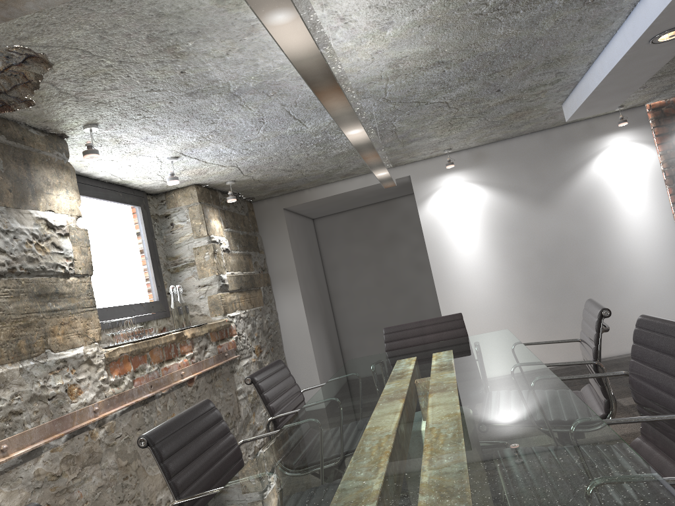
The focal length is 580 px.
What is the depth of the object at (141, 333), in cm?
346.9
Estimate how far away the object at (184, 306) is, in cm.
396.0
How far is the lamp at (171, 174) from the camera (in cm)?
369.0
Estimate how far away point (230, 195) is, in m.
4.678
